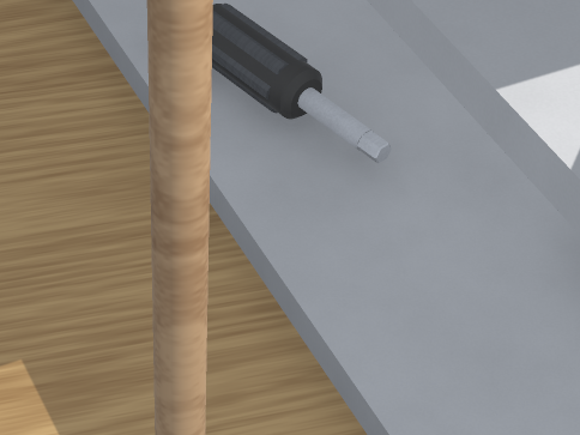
the screwdriver located at (x=282, y=78) camera range	602 mm
far object the spot at (x=28, y=380) vs the spot at (x=330, y=70)	The spot at (x=330, y=70)
camera-to-spot at (x=481, y=182) distance	595 mm
camera-to-spot at (x=22, y=103) distance	638 mm
